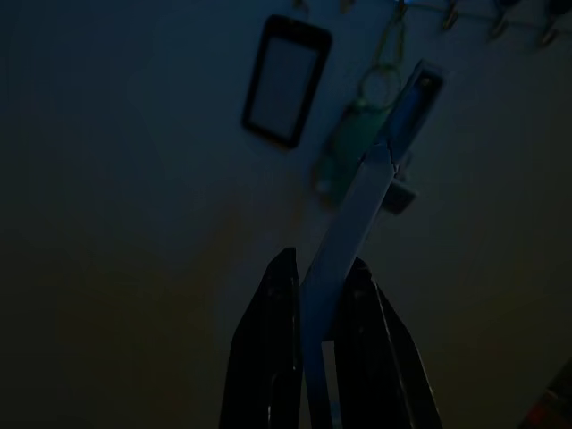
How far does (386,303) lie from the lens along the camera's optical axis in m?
0.082

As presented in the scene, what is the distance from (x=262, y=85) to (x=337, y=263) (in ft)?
0.880

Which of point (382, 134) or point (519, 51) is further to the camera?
point (519, 51)

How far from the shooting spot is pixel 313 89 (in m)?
0.317

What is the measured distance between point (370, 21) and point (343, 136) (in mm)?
96

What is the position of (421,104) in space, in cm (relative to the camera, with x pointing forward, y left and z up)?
(11.7, -4.4, 3.6)

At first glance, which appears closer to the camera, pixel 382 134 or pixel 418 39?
pixel 382 134

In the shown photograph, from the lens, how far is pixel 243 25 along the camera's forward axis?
30.8 cm

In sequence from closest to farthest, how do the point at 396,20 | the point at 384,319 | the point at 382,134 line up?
the point at 384,319
the point at 382,134
the point at 396,20

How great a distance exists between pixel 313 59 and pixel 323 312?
0.889ft

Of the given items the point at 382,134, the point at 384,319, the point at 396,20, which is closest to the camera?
the point at 384,319

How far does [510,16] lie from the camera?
11.29 inches

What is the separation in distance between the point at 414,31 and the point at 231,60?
159 millimetres

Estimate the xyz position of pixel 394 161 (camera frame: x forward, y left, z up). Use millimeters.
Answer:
(114, -35, 17)

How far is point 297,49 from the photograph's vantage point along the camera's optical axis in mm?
306

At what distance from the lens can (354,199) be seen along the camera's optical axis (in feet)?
0.310

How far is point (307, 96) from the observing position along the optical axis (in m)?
0.320

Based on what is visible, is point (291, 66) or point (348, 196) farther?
point (291, 66)

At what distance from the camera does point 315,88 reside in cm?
31.7

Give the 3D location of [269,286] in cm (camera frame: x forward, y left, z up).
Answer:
(8.7, 0.4, -1.7)

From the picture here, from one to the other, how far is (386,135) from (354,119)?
210 millimetres

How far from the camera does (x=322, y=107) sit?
0.328 meters

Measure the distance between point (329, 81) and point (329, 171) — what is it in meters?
0.079
